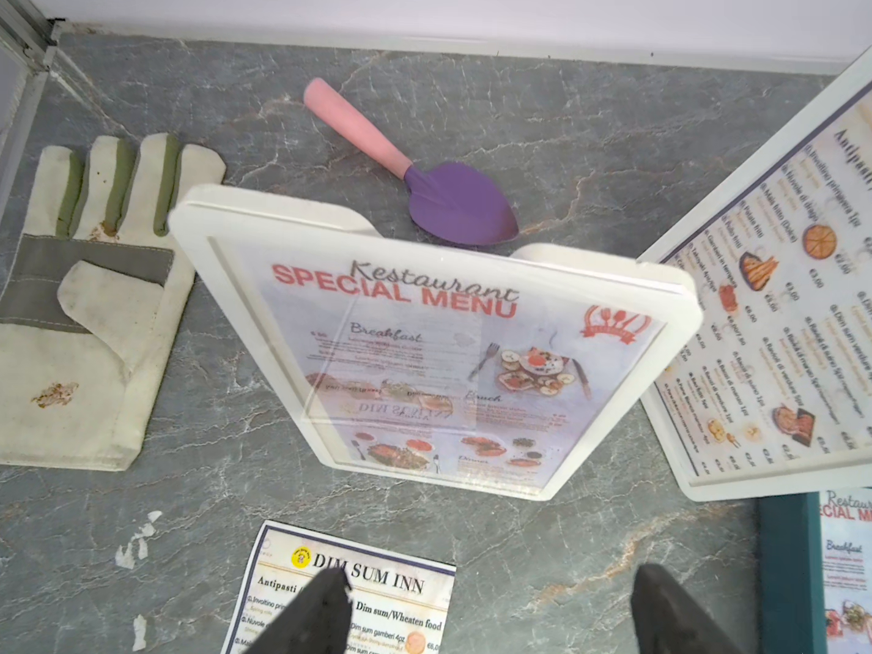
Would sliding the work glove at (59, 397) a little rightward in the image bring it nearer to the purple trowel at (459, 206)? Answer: yes
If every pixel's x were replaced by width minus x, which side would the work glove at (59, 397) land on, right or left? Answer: right
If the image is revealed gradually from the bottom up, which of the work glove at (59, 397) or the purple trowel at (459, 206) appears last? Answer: the purple trowel
